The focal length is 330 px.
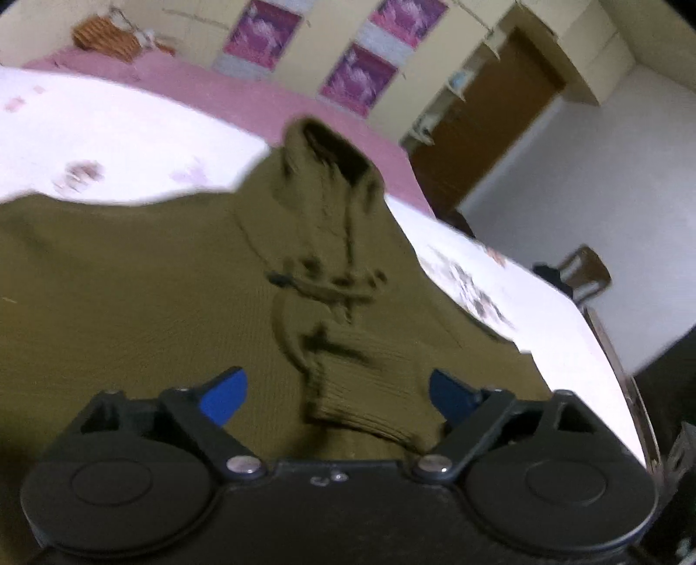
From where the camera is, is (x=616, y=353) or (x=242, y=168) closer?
(x=242, y=168)

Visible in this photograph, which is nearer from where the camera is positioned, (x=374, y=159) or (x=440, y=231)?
(x=440, y=231)

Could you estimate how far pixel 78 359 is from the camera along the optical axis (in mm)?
126

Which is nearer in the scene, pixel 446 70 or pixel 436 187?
pixel 446 70

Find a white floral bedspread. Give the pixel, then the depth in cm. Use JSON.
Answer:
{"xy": [108, 130], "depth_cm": 25.2}

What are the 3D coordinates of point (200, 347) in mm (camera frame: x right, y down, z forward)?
(-81, 30, 174)

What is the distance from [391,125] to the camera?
205.6 cm

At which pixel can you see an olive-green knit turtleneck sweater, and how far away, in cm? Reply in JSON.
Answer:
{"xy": [131, 304], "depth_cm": 16.4}

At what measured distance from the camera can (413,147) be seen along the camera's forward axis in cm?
255.9

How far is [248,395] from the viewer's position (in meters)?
0.172

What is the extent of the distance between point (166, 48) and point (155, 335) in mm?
2084

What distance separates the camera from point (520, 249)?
2395 mm

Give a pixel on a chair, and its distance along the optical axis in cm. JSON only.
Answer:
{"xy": [587, 269], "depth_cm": 176.5}

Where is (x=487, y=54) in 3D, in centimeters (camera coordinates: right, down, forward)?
(116.3, -191.5, 184.2)

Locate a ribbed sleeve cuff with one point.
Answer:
(369, 404)

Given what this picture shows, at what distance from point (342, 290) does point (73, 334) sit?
199 mm

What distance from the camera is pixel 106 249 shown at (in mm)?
174

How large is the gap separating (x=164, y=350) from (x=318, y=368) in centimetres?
9.6

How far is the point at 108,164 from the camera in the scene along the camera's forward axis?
23.2cm

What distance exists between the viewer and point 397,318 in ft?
0.972

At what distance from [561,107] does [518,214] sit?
121.0 cm
